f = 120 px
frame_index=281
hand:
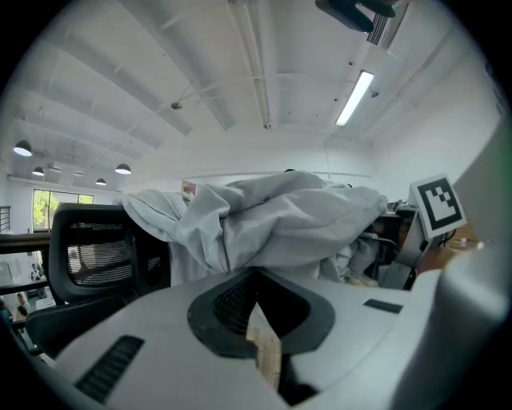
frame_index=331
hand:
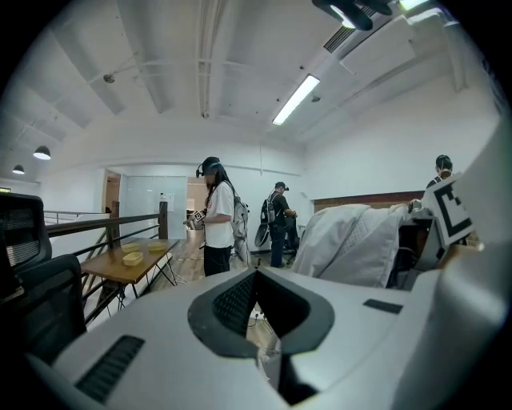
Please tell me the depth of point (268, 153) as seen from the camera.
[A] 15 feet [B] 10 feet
[B] 10 feet
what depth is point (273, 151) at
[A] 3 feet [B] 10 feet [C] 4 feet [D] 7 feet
[B] 10 feet
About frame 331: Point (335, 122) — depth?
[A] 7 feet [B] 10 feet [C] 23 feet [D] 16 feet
[A] 7 feet
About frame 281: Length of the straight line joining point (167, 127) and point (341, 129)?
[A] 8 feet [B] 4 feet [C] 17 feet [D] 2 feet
[C] 17 feet
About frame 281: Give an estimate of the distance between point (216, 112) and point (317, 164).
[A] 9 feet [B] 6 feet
[A] 9 feet
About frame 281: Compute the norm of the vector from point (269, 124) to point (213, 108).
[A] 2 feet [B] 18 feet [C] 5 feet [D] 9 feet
[C] 5 feet
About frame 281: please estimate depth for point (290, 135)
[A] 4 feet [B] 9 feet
[B] 9 feet
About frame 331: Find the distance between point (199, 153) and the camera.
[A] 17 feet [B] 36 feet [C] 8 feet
[C] 8 feet
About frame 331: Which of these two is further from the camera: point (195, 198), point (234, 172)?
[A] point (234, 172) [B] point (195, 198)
[B] point (195, 198)
